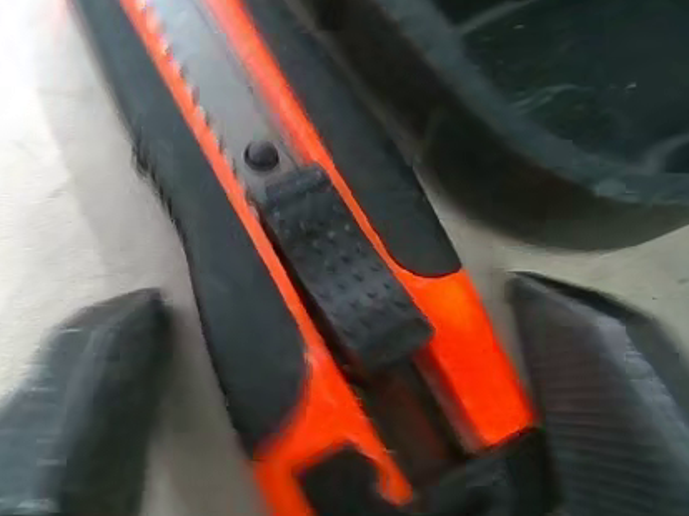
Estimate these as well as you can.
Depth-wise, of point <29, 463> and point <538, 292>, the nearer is point <29, 463>.
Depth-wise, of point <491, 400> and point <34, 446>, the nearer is point <34, 446>.
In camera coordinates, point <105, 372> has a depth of seventy-three millimetres.
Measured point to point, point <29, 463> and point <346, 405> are thirty-eight millimetres apart.
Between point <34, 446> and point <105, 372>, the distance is fourteen millimetres.
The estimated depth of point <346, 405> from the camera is eighty-three millimetres.
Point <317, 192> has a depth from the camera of ninety-one millimetres.
